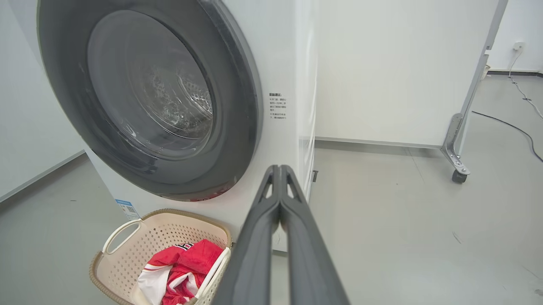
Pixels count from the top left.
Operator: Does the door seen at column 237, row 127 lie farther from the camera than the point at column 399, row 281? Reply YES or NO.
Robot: NO
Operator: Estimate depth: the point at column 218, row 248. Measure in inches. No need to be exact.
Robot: ~21 in
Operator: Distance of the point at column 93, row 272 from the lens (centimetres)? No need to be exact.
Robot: ~45 cm
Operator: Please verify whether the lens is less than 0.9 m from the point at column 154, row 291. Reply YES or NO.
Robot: YES
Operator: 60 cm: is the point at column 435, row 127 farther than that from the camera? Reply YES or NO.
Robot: YES
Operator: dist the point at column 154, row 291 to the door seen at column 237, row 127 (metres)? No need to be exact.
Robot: ~0.46 m
